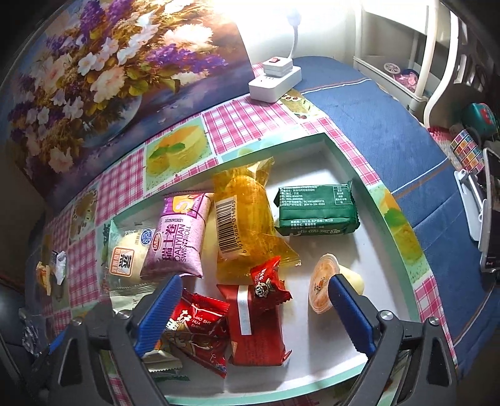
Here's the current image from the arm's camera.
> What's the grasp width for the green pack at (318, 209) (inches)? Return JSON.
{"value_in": 1.8}
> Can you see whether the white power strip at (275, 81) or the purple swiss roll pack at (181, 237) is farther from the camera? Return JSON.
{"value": "white power strip"}
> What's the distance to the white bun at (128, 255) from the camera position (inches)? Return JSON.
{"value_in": 6.5}
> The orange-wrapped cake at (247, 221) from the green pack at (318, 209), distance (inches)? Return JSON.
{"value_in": 2.5}
